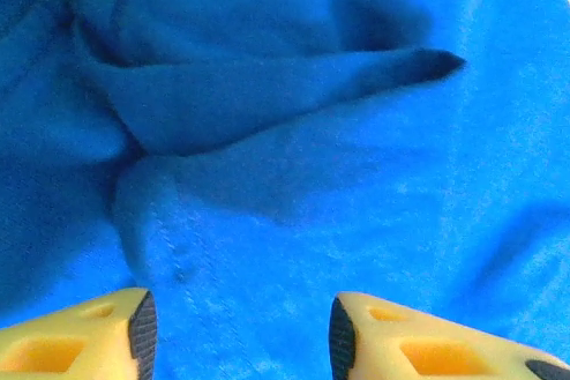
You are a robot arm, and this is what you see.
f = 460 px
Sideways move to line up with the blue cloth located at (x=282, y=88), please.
Maybe 0.009 m to the right.
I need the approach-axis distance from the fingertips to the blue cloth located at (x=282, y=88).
0.029 m along the approach axis.
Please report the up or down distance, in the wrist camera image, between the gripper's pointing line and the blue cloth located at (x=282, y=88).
Just 0.039 m up.
